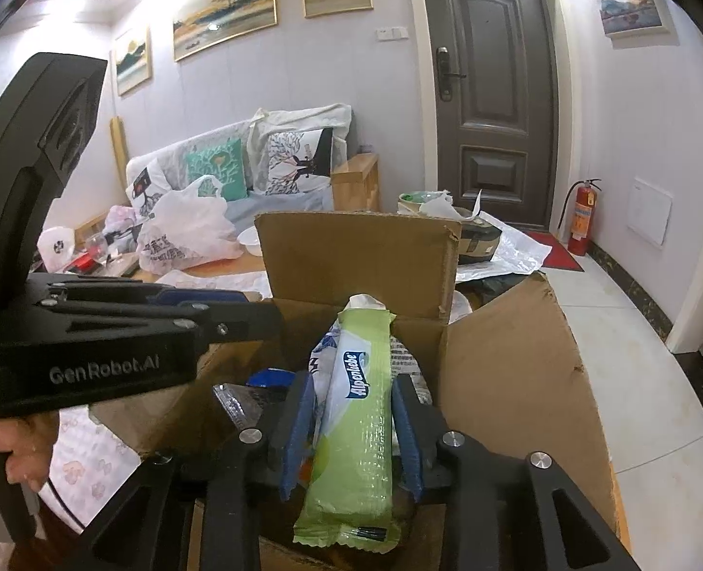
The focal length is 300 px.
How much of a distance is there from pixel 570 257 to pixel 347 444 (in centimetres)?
201.8

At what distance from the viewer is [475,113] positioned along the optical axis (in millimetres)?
1613

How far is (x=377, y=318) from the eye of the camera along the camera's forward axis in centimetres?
16.9

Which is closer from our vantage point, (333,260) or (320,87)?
(333,260)

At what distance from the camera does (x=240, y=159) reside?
1.577m

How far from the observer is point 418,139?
1590mm

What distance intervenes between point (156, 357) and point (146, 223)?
0.590 m

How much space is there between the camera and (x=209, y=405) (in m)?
0.165

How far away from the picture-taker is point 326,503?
77mm

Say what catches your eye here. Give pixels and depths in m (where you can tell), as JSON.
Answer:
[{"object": "green Alpenliebe candy pack", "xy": [359, 432], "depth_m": 0.101}, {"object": "open cardboard box", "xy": [518, 364]}]

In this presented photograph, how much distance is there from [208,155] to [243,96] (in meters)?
0.454

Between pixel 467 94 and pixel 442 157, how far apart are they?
1.628 ft

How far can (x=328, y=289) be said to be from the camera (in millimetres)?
206

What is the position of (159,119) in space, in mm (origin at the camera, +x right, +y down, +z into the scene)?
(-1405, -1268, 1617)

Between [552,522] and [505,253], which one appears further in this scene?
[505,253]

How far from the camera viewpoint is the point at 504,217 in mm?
1949

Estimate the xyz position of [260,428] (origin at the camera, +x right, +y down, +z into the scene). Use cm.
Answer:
(-2.8, 4.3, 8.0)

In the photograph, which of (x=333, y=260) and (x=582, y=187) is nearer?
(x=333, y=260)
